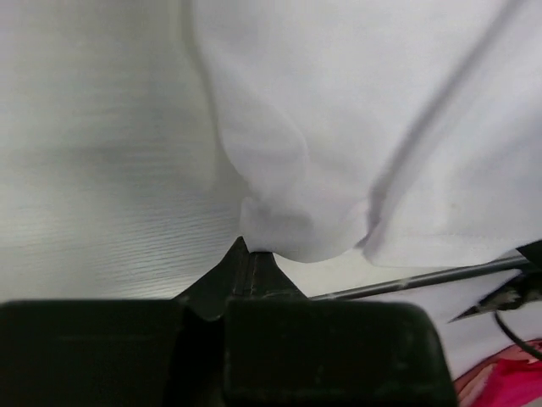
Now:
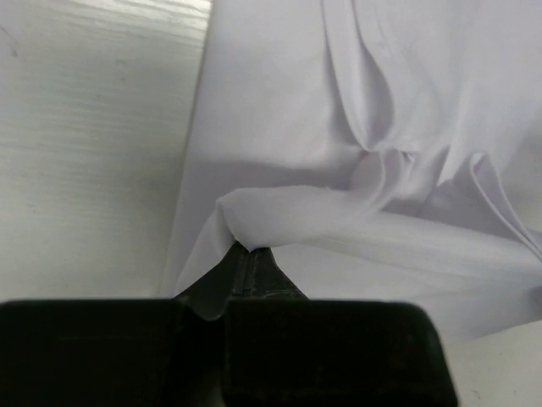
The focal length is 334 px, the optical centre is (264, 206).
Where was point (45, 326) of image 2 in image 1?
on the gripper
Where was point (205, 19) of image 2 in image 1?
out of view
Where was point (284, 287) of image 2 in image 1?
on the gripper
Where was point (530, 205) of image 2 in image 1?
out of view
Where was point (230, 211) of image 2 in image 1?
moved
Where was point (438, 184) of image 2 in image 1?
out of view
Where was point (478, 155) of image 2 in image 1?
out of view
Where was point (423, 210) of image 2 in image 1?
out of view
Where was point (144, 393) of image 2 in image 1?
on the gripper
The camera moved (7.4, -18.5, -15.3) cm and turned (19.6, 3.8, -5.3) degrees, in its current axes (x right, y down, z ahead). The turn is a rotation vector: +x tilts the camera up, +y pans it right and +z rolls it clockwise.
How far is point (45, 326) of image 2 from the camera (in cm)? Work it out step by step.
Match in image 1: it moves with the camera, so can't triangulate
Depth by eye ≈ 3.3 cm
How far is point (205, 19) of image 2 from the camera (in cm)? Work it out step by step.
Match in image 1: out of view, so can't triangulate
Depth by eye ≈ 15.3 cm
